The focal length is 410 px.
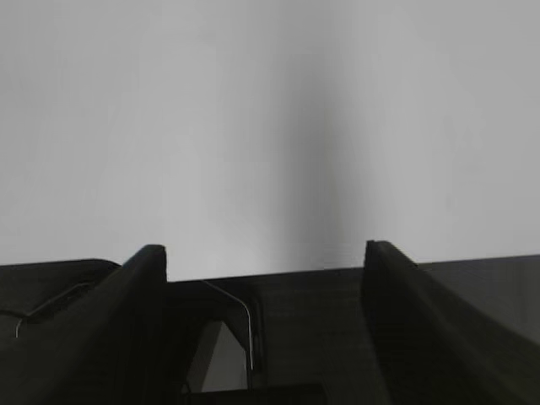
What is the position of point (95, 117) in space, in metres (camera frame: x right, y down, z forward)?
(-0.150, -0.059, 0.354)

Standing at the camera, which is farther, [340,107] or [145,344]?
[340,107]

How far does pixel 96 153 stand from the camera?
353 millimetres

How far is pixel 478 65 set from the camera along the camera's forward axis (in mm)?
361

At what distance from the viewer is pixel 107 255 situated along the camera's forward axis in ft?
1.15

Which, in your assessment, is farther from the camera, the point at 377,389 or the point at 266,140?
the point at 377,389

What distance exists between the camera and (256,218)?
0.35 m

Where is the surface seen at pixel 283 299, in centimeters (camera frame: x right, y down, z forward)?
(2.7, 26.9, 98.8)

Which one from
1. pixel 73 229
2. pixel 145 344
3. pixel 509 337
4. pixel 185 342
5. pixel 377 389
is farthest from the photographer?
pixel 377 389

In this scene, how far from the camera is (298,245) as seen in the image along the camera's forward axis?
1.159ft

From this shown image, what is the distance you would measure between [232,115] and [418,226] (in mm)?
186

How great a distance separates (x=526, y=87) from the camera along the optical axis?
1.184ft

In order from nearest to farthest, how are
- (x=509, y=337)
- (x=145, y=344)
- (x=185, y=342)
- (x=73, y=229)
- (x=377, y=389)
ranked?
(x=509, y=337)
(x=145, y=344)
(x=73, y=229)
(x=185, y=342)
(x=377, y=389)

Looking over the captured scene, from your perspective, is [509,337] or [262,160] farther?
[262,160]

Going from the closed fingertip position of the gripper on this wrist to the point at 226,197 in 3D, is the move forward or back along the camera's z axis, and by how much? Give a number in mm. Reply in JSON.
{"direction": "forward", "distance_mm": 232}

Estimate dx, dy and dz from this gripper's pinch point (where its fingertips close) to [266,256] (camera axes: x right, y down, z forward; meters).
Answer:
(-0.004, 0.034, 0.231)

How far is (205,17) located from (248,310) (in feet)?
2.19

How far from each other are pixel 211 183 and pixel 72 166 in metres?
0.12

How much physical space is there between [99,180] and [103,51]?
110 mm

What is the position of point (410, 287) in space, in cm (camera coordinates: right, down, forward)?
(3.0, 2.2, 9.1)

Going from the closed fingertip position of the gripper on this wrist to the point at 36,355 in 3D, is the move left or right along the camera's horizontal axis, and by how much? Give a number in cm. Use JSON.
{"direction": "left", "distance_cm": 3.8}

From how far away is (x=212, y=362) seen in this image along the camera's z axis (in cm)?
70.7

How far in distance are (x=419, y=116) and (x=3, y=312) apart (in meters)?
1.05

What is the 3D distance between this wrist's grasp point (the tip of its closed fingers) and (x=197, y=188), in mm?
242

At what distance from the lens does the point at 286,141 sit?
0.36 meters

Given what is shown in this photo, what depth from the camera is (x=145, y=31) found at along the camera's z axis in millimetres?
358

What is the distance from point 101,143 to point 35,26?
116mm
